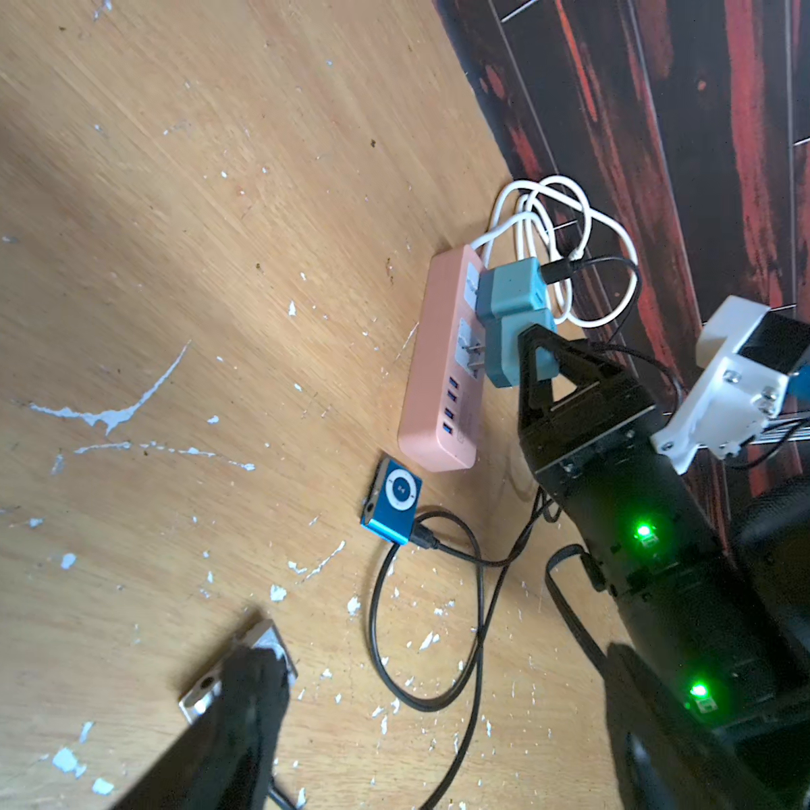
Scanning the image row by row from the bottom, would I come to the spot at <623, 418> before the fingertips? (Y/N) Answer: N
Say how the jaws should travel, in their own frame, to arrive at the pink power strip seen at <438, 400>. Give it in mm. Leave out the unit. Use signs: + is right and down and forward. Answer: (3, 40, 203)
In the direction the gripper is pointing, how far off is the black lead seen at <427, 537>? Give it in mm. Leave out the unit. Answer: 168
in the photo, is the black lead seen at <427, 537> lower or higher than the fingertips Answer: higher
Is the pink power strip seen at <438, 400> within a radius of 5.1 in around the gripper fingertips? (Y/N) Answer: N
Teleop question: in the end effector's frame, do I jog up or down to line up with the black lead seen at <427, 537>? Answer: down
